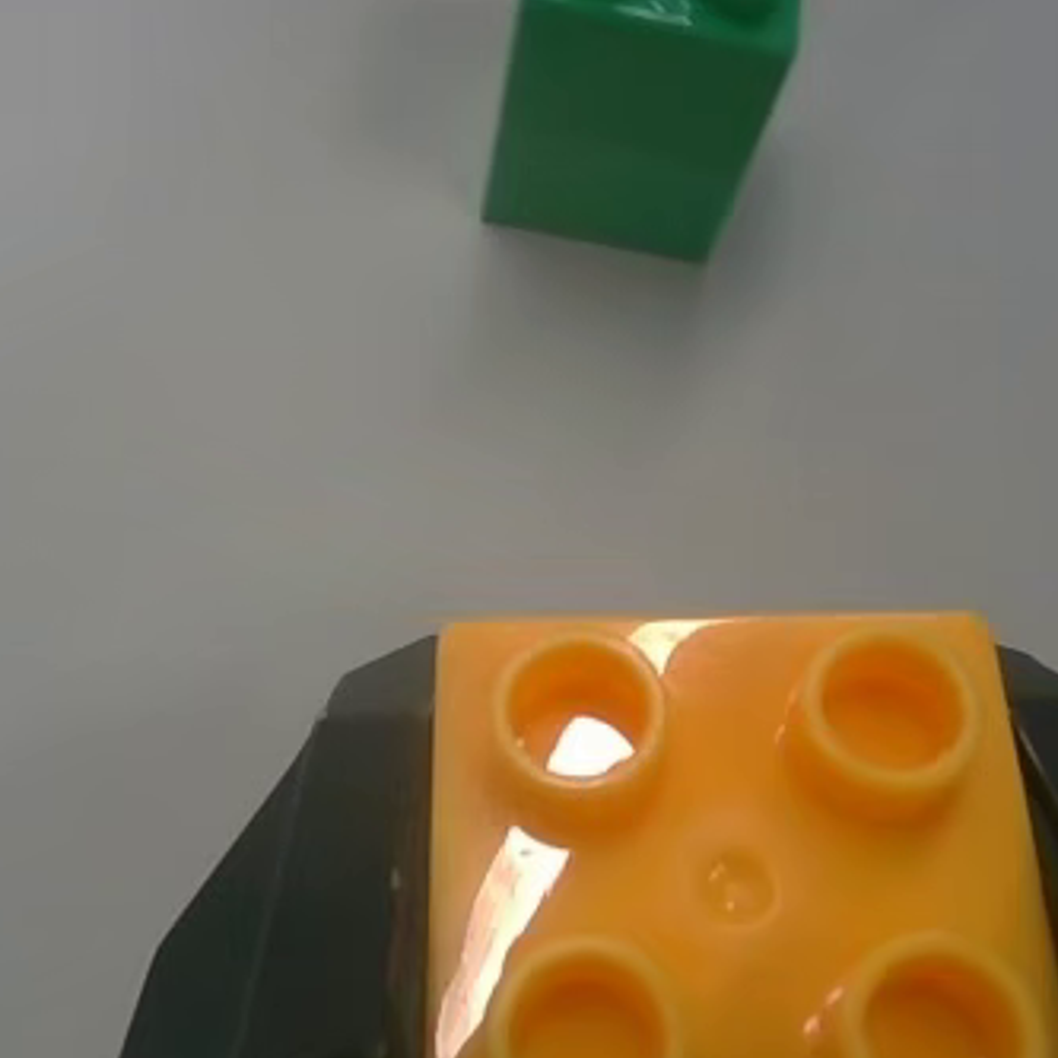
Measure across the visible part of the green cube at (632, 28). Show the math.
True size ≈ 2.9 cm
Edges: (518, 6), (789, 60)
Apparent size = sqrt((789 - 518)^2 + (60 - 6)^2) = 276 px
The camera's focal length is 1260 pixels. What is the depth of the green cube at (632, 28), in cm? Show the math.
Distance from the camera = focal length * true size / apparent size = 1260 * 2.9 / 276 = 13.2 cm
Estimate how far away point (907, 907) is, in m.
0.068
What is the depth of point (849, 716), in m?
0.074
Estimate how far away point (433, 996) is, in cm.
6.6
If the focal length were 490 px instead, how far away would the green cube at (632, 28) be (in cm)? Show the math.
Distance from the camera = focal length * true size / apparent size = 490 * 2.9 / 276 = 5.1 cm
